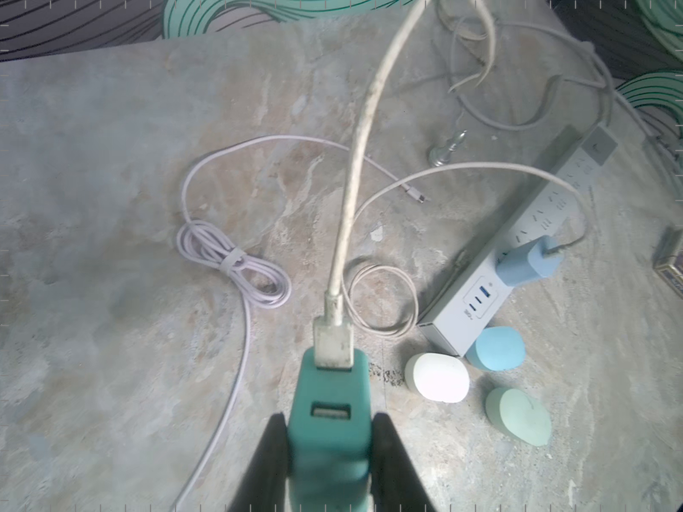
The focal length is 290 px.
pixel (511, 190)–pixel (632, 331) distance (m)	0.227
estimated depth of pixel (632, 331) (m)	0.392
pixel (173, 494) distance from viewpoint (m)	0.219
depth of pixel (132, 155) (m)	0.287
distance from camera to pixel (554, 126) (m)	0.476
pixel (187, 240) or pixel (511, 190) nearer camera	pixel (187, 240)
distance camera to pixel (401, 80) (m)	0.418
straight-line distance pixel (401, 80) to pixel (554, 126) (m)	0.260
